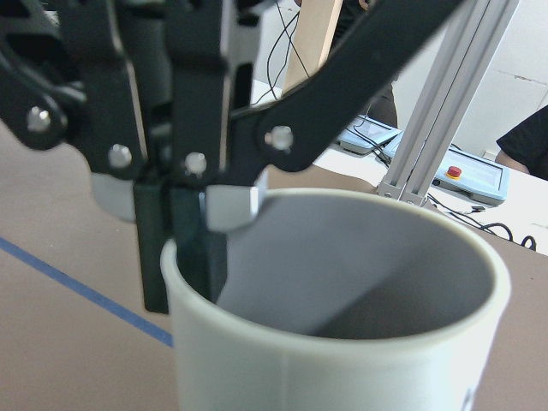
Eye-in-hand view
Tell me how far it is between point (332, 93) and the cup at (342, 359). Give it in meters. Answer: 0.048 meters
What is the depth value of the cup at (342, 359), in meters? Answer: 0.069 meters
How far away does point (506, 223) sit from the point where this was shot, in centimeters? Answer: 83.5 centimeters
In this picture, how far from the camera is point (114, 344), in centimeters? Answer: 30.0 centimeters
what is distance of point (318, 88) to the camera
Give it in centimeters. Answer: 7.5 centimeters
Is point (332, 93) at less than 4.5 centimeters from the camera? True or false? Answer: false
